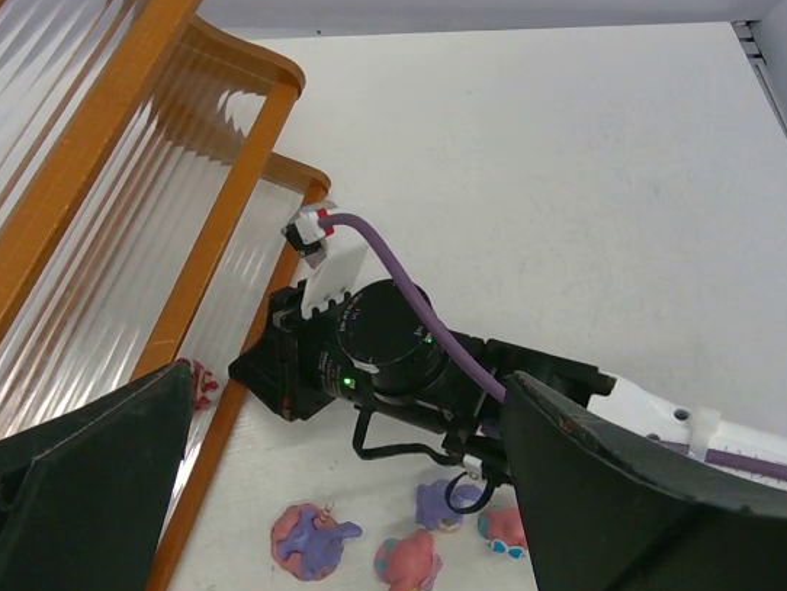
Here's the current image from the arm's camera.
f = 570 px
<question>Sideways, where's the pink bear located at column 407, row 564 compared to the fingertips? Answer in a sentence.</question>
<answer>Measured left/right from the fingertips, the pink bear located at column 407, row 564 sits 1.5 inches right.</answer>
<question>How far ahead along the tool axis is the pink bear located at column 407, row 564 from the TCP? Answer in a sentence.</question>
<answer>Projected onto the approach axis, the distance from the fingertips to the pink bear located at column 407, row 564 comes to 2.1 inches.</answer>
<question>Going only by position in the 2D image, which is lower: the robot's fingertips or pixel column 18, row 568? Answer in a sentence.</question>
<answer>Pixel column 18, row 568 is lower in the 2D image.</answer>
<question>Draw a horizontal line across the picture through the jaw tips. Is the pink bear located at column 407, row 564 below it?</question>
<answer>Yes.</answer>
